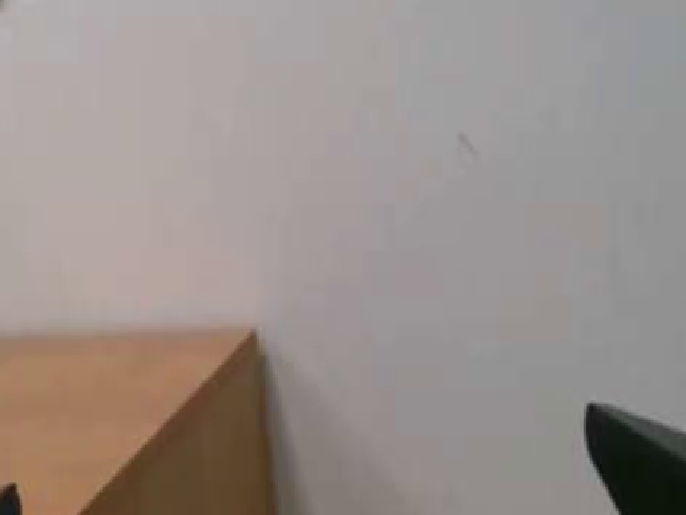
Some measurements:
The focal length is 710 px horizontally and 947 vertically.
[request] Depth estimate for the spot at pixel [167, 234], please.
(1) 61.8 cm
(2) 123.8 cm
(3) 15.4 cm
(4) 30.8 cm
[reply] 1
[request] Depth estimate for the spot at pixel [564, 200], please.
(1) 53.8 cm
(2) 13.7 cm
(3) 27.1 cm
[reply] 1
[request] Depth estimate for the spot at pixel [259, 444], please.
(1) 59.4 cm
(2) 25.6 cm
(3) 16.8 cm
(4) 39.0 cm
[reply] 1
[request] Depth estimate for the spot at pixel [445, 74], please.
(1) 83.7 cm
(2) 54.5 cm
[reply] 2
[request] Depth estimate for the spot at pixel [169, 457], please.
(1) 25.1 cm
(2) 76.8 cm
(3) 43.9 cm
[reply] 3
